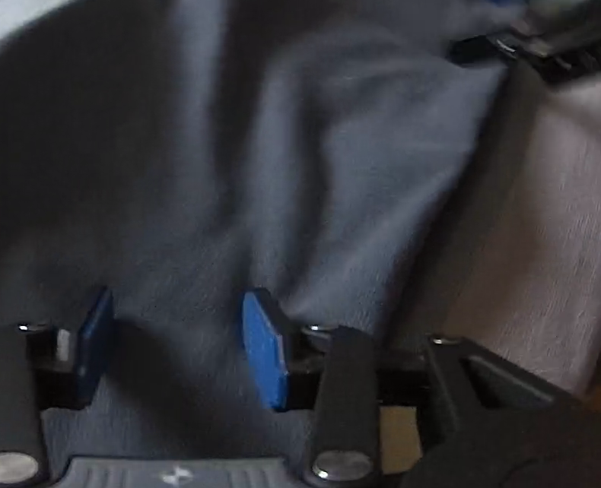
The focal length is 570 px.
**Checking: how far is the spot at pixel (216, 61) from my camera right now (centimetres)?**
22.6 centimetres

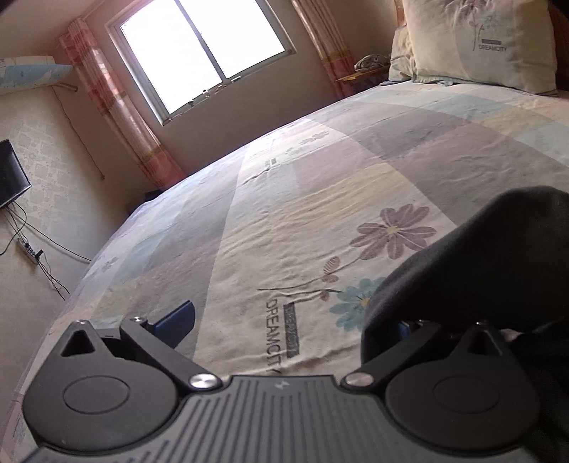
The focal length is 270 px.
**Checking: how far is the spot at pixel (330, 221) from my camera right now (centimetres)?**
39.2 centimetres

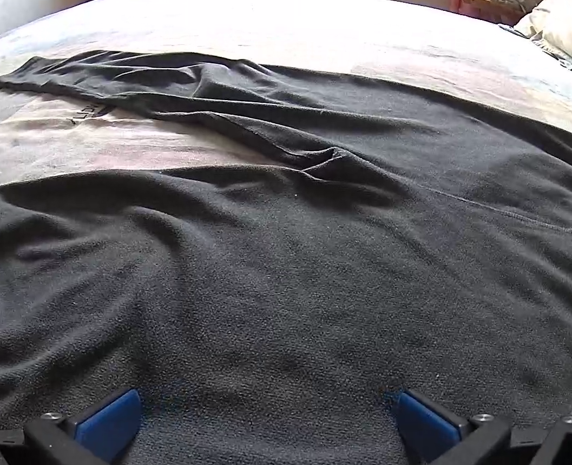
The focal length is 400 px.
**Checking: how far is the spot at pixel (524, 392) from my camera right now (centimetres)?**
14.3 centimetres

